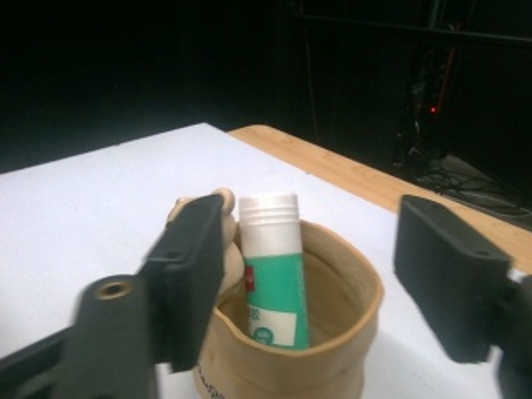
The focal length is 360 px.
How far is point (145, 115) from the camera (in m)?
1.095
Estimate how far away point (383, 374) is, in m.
0.187
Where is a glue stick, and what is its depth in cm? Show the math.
Location: (268, 220)
Endpoints: (245, 274), (303, 269)
Size in the image = sqrt((303 - 245)^2 + (274 - 269)^2) = 58 px
Actual size ≈ 2.4 cm
Depth = focal length * actual size / size in the image = 360 * 2.4 / 58 = 14.9 cm
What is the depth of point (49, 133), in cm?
91.8
